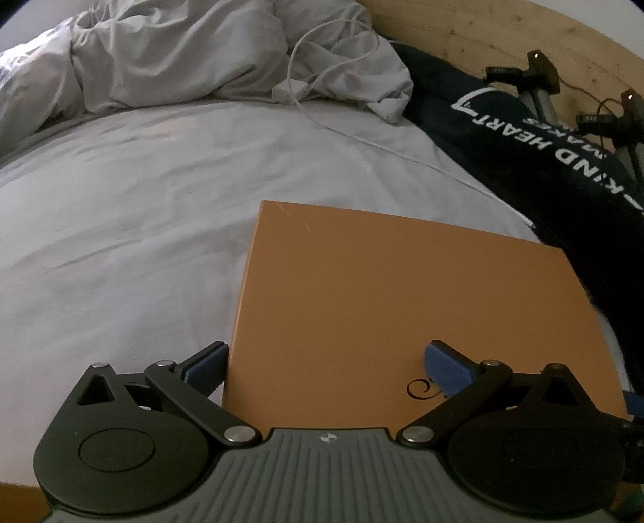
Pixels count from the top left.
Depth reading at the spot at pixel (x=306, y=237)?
18.2 centimeters.
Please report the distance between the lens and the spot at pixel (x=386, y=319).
15.1 centimeters.
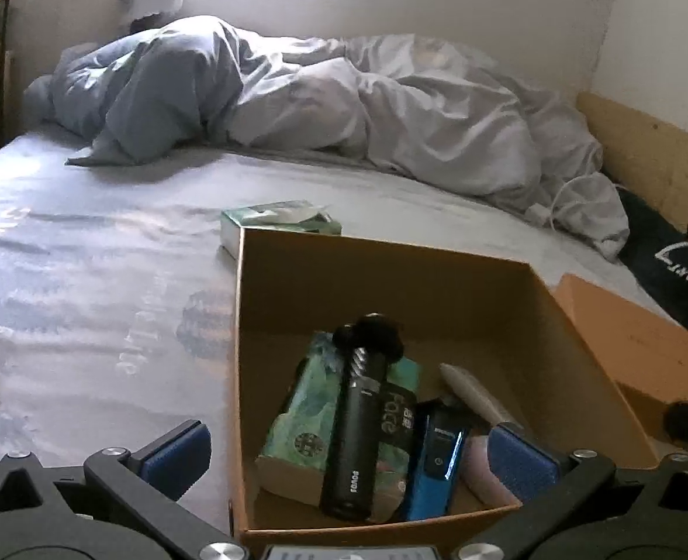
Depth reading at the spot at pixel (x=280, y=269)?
36.9 centimeters.
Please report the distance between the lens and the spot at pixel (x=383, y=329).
30.8 centimeters.
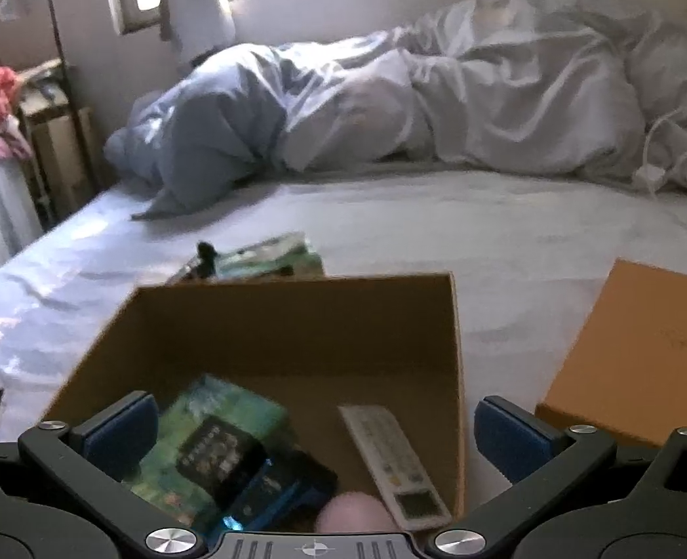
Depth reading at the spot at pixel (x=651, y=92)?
85.1 centimeters.
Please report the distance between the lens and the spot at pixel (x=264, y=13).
138.5 centimeters.
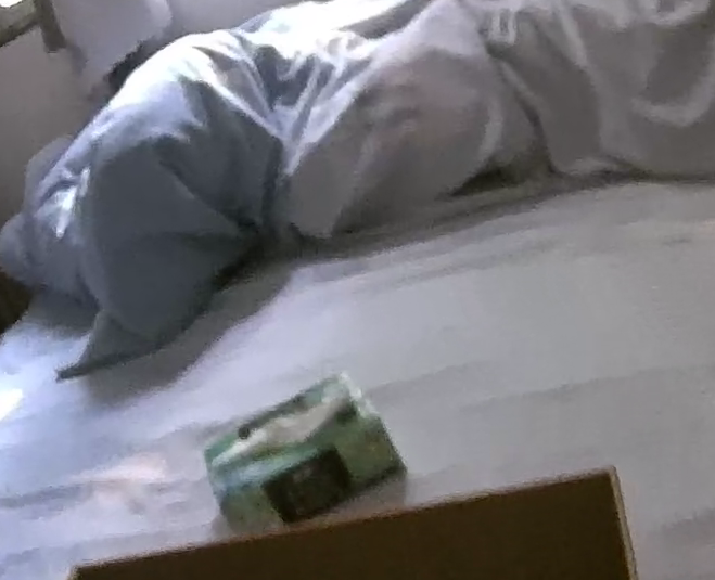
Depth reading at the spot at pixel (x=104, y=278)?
97.4 centimeters.
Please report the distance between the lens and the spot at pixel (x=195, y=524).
61.2 centimeters.
